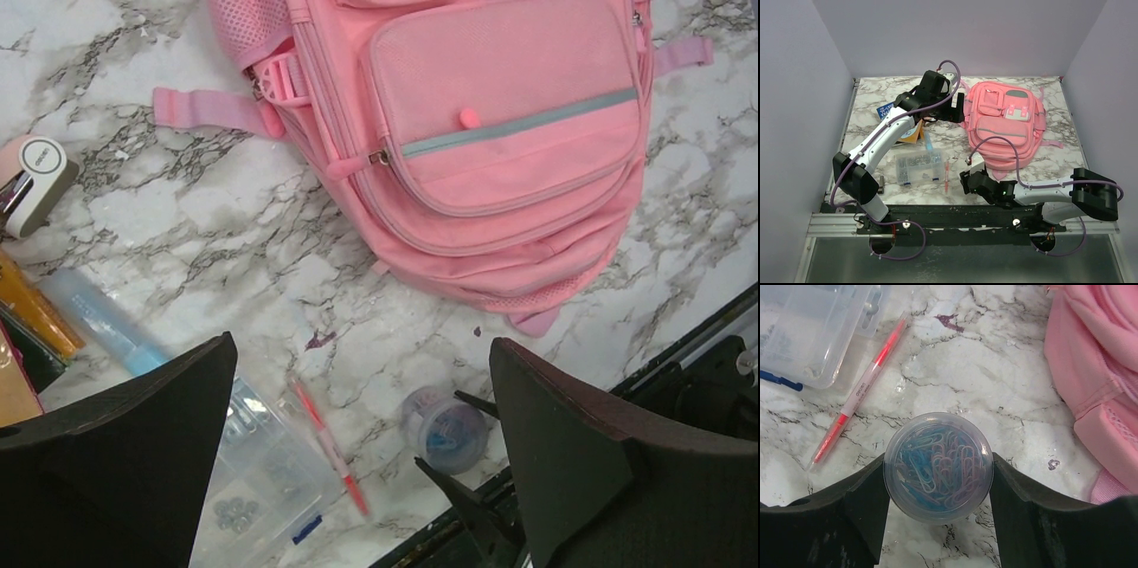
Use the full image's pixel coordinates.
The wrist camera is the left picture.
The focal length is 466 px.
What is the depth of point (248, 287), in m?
0.361
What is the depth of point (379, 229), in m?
0.341
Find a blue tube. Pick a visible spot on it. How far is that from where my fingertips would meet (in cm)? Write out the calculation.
Where the fingertips would meet: pixel (362, 348), depth ≈ 14.9 cm
Blue tube: pixel (107, 320), depth ≈ 32.2 cm
Ahead = object depth - fingertip depth = 32.2 - 14.9 = 17.3 cm
Right of the fingertips ≈ -18.6 cm
Down from the fingertips ≈ 0.2 cm
Straight-line distance = sqrt(ahead^2 + right^2 + down^2) = sqrt(17.3^2 + (-18.6)^2 + 0.2^2) = 25.4 cm
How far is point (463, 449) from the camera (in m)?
0.375
